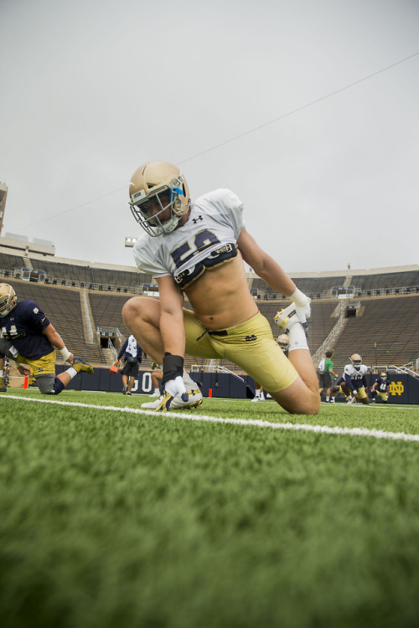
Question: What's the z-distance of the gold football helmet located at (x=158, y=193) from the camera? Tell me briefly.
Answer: The range from the camera to the gold football helmet located at (x=158, y=193) is 2.204 meters.

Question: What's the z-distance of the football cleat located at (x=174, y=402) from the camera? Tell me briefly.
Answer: The range from the camera to the football cleat located at (x=174, y=402) is 2.162 meters.

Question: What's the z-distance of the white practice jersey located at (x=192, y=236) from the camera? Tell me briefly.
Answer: The range from the camera to the white practice jersey located at (x=192, y=236) is 2.324 meters.

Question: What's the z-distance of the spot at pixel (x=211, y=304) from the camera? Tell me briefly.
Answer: The range from the camera to the spot at pixel (x=211, y=304) is 2.401 meters.

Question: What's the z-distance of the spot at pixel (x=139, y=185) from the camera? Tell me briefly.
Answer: The range from the camera to the spot at pixel (x=139, y=185) is 2.236 meters.

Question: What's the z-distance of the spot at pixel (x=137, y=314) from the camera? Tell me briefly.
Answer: The range from the camera to the spot at pixel (x=137, y=314) is 2.555 meters.

